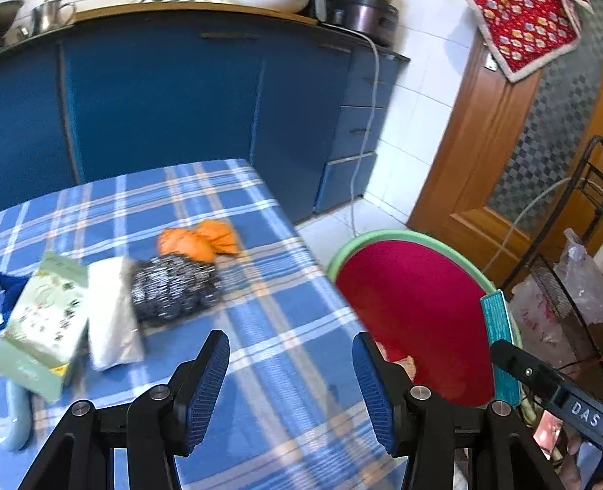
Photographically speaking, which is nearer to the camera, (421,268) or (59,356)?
(59,356)

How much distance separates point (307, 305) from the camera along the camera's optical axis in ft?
0.701

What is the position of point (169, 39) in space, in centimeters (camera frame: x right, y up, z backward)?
(-25.5, 41.7, -41.0)

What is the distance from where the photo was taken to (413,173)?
1268 mm

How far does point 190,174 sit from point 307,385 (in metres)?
0.289

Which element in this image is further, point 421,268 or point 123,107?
point 123,107

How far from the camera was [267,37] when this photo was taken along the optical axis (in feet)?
1.860

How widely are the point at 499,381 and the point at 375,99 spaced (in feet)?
3.870

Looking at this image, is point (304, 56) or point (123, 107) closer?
point (123, 107)

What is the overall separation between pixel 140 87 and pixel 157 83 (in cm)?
3.7

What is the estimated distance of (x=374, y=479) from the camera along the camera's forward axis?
4.70 inches

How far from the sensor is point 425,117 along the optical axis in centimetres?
109.8

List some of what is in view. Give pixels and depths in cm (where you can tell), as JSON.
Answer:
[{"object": "black wire rack", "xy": [557, 291]}, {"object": "bin", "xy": [415, 308], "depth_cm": 40.3}, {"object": "blue plaid table", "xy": [254, 409], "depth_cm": 14.7}, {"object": "green carton", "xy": [44, 317]}, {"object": "white packet", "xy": [113, 317], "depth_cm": 13.8}, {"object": "steel scourer", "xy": [176, 287], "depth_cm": 16.7}]

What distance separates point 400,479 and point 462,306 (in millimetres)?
286

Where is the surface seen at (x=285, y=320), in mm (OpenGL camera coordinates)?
(-11, -55, -200)

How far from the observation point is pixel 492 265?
1.068 m

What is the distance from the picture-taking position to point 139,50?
0.382 m

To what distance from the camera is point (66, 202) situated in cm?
26.0
